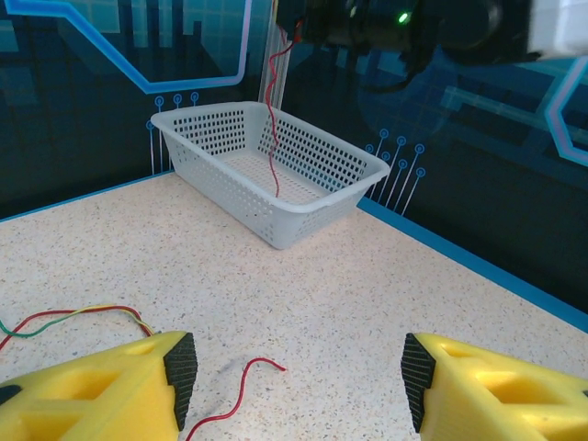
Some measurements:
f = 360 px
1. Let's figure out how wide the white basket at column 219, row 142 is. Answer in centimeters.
36.2cm.
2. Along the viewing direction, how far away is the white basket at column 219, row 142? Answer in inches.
28.0in.
